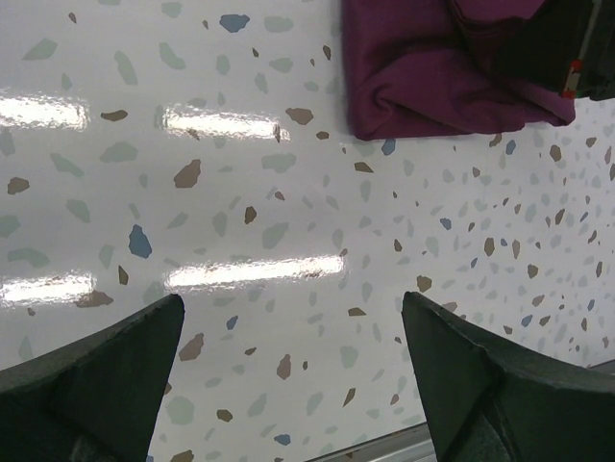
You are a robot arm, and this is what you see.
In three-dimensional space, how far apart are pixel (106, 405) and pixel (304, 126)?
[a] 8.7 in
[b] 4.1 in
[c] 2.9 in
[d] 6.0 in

[a] 8.7 in

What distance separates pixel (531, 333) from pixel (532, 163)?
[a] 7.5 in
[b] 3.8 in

[a] 7.5 in

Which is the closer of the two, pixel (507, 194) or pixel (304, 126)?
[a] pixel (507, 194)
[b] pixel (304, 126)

[b] pixel (304, 126)

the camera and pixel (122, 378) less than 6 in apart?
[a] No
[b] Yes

[b] Yes

